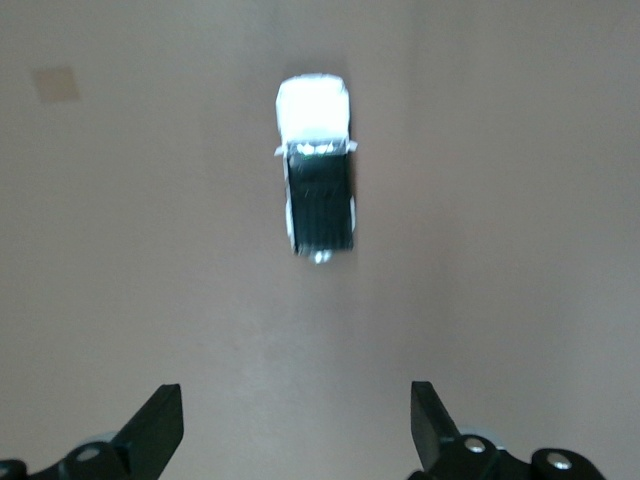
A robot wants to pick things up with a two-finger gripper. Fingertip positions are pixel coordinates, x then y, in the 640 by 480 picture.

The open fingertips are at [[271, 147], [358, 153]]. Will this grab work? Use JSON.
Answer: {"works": true}

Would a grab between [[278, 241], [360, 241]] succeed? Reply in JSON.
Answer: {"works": false, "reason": "off_balance"}

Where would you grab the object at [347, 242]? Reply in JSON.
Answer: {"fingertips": [[271, 174], [362, 167]]}

